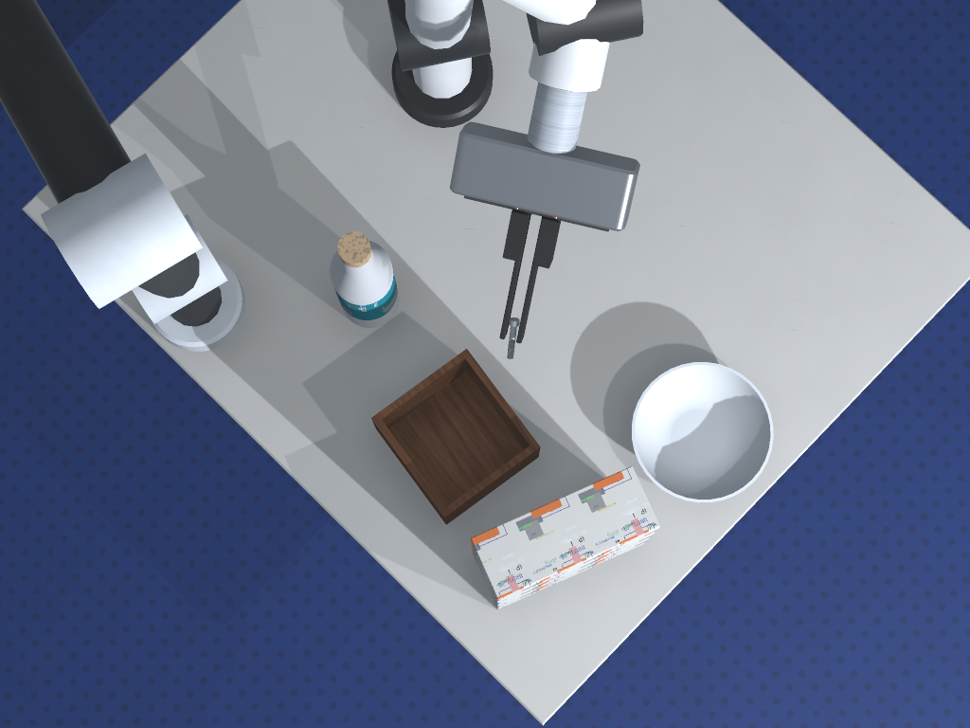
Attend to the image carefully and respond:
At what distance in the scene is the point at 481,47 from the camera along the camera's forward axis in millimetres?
1834

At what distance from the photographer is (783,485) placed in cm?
259.3

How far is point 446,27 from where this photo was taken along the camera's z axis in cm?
169.6

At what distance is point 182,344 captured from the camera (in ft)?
6.388

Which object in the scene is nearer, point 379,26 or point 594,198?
point 594,198

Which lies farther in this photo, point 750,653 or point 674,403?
point 750,653

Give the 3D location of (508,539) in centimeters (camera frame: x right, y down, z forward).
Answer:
(2.1, 15.9, 174.6)

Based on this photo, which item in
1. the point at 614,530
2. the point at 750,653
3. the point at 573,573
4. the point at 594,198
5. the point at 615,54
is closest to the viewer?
the point at 594,198

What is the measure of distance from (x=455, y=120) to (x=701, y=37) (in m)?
0.278

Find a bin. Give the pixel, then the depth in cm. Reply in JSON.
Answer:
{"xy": [457, 436], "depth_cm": 195.9}

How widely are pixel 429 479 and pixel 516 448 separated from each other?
0.307 feet

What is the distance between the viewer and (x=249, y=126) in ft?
6.625

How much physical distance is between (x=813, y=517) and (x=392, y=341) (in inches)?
33.10

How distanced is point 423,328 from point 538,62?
0.455 metres

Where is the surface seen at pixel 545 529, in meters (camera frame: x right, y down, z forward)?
(0.055, 0.150, 1.748)

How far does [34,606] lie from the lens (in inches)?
101.22

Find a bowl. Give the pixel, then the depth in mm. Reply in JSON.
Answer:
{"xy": [702, 432], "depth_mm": 1957}

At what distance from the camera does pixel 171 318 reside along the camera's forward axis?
1.949 metres

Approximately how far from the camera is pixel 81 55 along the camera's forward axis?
8.867ft
